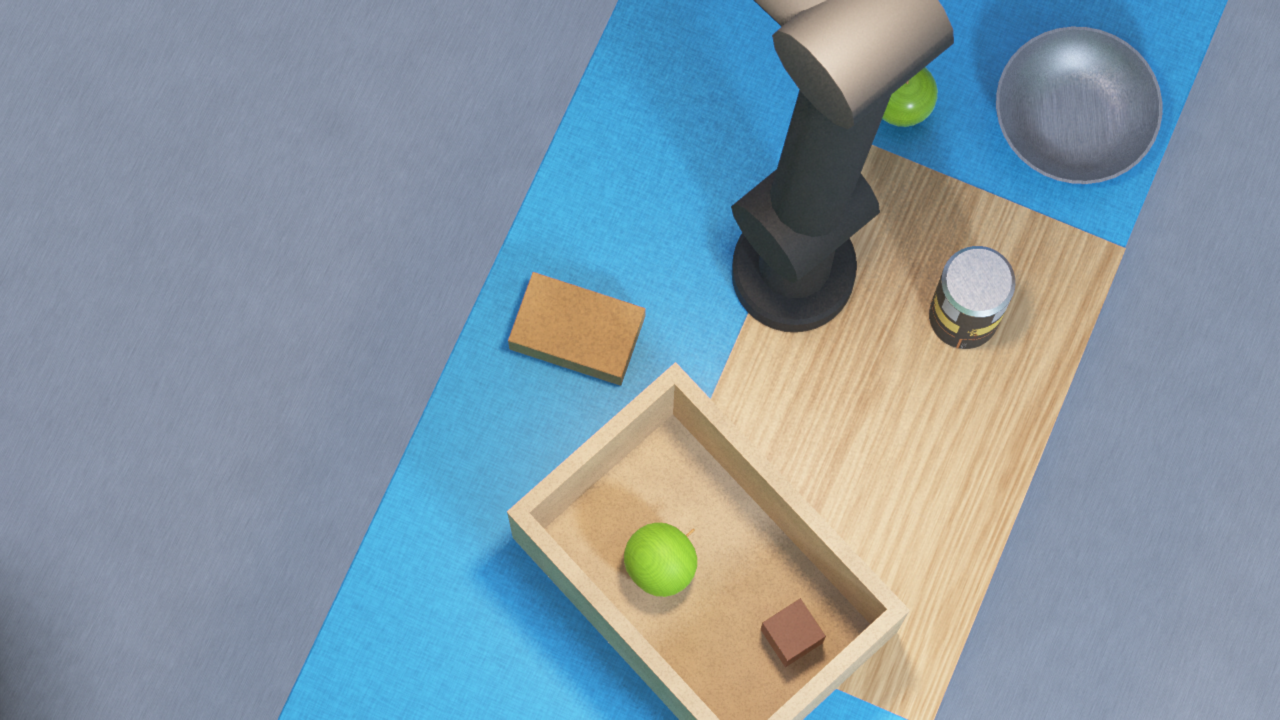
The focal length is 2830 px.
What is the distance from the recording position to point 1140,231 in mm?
3525

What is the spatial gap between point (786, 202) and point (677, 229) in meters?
0.32

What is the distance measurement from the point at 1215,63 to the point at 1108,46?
950 millimetres

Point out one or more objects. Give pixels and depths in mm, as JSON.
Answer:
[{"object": "cube", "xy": [792, 632], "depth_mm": 2521}, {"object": "can", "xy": [971, 297], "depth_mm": 2518}]

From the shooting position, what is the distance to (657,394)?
8.193ft

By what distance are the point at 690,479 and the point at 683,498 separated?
0.02 metres

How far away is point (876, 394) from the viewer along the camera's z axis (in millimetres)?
2621

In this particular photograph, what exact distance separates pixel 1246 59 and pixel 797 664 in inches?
53.92

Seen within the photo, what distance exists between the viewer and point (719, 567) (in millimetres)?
2577

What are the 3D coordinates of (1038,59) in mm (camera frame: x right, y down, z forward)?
(378, -285, 2685)

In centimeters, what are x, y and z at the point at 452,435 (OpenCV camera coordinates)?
(-17.3, 7.0, 261.3)

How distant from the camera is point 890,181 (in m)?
2.67

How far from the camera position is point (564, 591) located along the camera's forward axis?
2.56 metres

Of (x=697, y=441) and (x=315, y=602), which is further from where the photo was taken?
(x=315, y=602)

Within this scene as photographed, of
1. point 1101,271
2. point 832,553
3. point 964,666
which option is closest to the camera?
point 832,553

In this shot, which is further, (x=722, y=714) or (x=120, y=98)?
(x=120, y=98)

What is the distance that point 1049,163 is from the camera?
2666 millimetres

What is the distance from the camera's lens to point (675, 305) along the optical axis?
2.64 m
